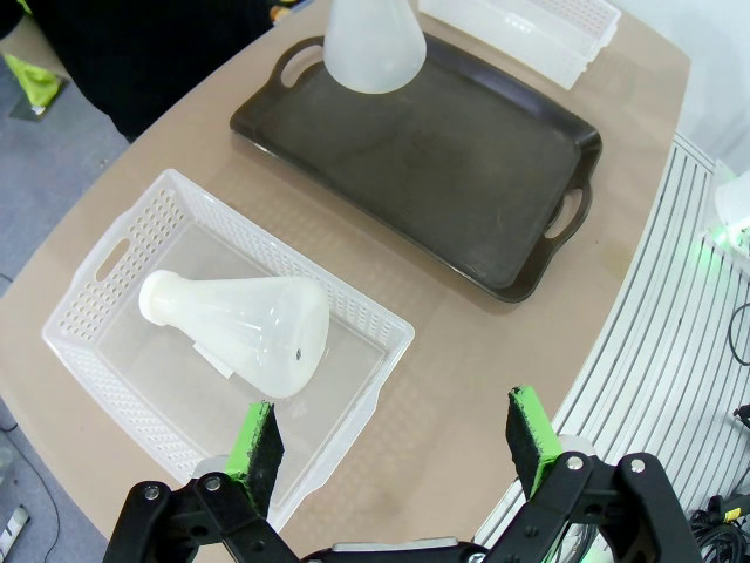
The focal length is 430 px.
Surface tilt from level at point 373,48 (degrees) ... 77
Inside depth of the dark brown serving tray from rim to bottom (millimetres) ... 23
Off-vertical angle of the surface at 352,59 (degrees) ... 8
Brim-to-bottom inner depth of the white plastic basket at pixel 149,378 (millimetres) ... 74
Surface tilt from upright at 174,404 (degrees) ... 90
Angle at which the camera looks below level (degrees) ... 71
